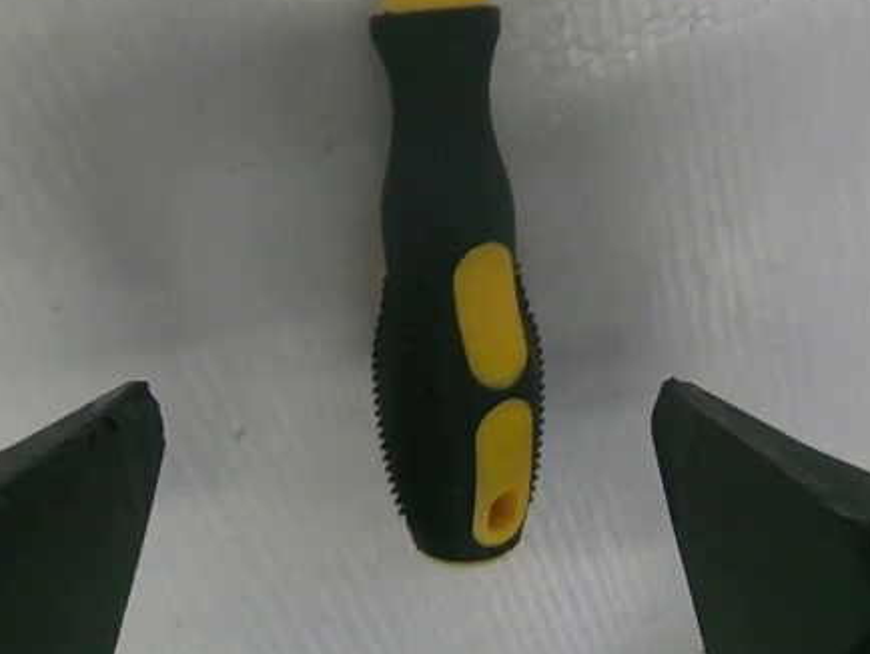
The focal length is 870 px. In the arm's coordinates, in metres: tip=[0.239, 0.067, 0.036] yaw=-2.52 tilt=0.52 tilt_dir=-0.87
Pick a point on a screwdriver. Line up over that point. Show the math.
Screwdriver: at (456, 362)
Spot straight below the gripper: (410, 402)
Offset right in the picture ≈ 0.007 m
Offset up in the picture ≈ 0.010 m
Picture right, in the arm's axes = (cos(yaw), sin(yaw)) = (cos(-2.52), sin(-2.52)) = (-0.813, -0.582)
Picture up, in the arm's axes = (-sin(yaw), cos(yaw)) = (0.582, -0.813)
Move = offset right × picture right + offset up × picture up = 0.007 × (-0.813, -0.582) + 0.010 × (0.582, -0.813) = (0.000, -0.012) m
New position = tip + move = (0.239, 0.067) + (0.000, -0.012) = (0.239, 0.055) m
Distance to move = √(0.000² + (-0.012)²) = 0.012 m
Lined up to begin with (within 0.02 m)? 0.012 < 0.02, so yes
